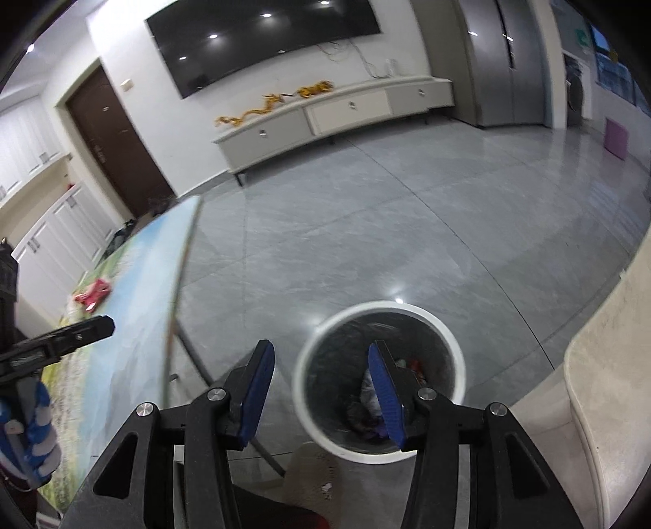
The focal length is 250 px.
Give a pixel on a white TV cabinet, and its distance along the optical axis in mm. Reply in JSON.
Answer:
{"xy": [326, 118], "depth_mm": 1447}

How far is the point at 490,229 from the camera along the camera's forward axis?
2.514ft

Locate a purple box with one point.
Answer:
(615,138)

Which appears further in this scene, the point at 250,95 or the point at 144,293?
the point at 250,95

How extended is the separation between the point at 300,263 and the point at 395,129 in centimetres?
144.2

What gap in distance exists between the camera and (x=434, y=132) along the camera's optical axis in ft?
4.71

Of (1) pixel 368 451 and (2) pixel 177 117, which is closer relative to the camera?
(1) pixel 368 451

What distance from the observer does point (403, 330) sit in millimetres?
423

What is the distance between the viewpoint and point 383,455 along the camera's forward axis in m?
0.26

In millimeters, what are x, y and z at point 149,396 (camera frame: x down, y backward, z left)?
(111, -184, 168)

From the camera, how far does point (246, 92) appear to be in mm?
1388

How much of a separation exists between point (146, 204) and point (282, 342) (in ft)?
9.02

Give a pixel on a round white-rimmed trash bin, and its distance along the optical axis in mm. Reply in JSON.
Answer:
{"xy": [452, 350], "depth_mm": 322}

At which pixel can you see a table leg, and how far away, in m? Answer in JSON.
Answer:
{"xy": [195, 358], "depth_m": 0.392}

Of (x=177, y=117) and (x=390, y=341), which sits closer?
(x=390, y=341)

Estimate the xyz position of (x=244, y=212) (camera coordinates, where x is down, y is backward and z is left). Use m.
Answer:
(-0.415, -1.369, 0.444)

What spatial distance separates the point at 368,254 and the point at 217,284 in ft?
2.09

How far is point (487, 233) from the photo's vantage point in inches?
29.96

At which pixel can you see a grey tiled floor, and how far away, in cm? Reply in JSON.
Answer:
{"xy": [407, 228], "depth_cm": 89.1}

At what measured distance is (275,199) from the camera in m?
1.35

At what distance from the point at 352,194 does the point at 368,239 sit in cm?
35.1

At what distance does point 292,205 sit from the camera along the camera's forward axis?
1239 millimetres
